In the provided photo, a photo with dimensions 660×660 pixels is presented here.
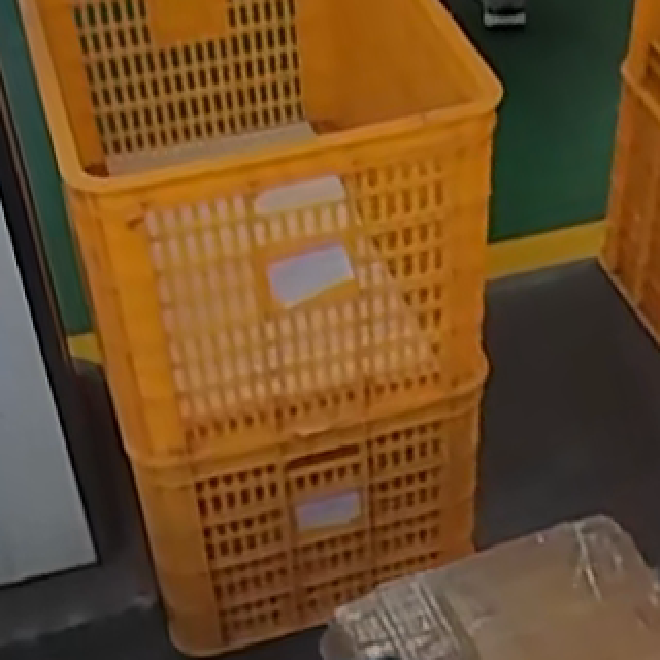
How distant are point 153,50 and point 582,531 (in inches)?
42.54

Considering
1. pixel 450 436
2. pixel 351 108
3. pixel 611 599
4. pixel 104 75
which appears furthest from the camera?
pixel 351 108

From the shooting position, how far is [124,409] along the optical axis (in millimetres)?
1382

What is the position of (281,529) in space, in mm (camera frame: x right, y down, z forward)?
(-61, 248, 1588)

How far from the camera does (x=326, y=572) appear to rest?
5.496 feet

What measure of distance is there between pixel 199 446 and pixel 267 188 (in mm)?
354

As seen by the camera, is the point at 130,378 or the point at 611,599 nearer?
the point at 611,599

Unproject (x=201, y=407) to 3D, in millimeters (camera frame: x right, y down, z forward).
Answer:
(-144, 86, 1417)

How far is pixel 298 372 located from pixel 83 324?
95.4 centimetres

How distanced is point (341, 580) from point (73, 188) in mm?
732

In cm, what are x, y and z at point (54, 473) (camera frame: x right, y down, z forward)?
(-37.1, 19.3, 171.2)

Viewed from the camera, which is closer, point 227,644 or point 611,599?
point 611,599

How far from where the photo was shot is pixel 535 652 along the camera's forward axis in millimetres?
946

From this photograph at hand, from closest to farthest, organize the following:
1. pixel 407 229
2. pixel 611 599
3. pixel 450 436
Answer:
pixel 611 599, pixel 407 229, pixel 450 436

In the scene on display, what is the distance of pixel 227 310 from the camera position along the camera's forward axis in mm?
1329

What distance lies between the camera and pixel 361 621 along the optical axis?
97.2 cm

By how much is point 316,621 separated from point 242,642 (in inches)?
4.12

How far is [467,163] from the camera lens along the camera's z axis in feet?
4.128

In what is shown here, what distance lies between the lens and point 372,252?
52.49 inches

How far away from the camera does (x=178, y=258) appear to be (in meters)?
1.259

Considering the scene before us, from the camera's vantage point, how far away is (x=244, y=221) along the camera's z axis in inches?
49.41

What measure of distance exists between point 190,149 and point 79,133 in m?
0.217

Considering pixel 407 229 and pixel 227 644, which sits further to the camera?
pixel 227 644
